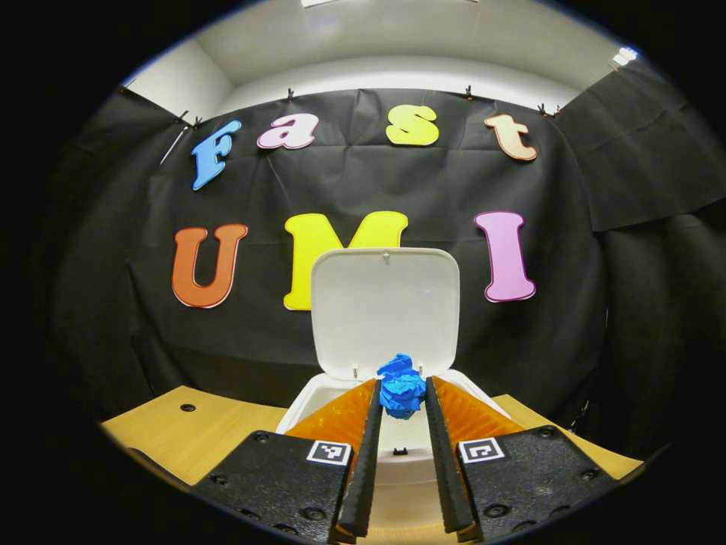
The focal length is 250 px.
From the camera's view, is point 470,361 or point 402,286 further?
point 470,361

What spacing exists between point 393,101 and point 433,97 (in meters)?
0.165

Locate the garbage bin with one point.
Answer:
[393,464]

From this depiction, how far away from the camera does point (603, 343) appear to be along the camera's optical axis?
457mm

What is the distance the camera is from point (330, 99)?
2.307 feet

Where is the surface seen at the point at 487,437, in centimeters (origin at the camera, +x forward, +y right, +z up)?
(6.4, 4.5, -7.4)

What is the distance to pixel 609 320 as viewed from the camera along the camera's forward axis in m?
0.443

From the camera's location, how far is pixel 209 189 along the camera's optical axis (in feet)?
2.212

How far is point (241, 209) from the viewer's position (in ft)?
2.170

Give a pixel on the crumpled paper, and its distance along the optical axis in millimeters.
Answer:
[401,385], 121 millimeters

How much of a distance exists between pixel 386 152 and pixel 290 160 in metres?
0.303

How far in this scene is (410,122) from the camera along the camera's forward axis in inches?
26.24

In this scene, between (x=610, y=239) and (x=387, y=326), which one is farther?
(x=610, y=239)

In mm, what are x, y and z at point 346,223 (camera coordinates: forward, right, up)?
(637, -46, 148)

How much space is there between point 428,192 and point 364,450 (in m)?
0.685

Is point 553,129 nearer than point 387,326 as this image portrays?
No

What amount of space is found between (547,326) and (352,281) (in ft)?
1.982

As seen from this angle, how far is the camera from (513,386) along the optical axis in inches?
21.12

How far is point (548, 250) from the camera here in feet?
1.812
